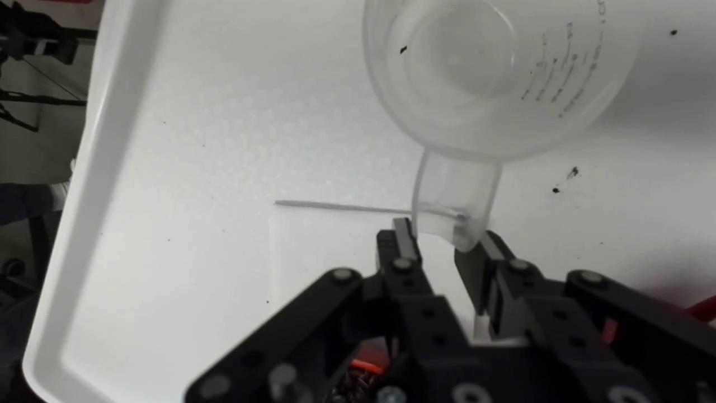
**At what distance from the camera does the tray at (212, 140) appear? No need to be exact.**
0.30m.

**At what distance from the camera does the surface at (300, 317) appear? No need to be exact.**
0.10m.

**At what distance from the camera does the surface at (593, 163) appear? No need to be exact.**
0.23m.

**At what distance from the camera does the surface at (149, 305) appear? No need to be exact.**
0.37m.

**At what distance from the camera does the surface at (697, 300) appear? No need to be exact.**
0.24m.

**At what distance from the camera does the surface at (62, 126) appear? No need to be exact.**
1.35m.

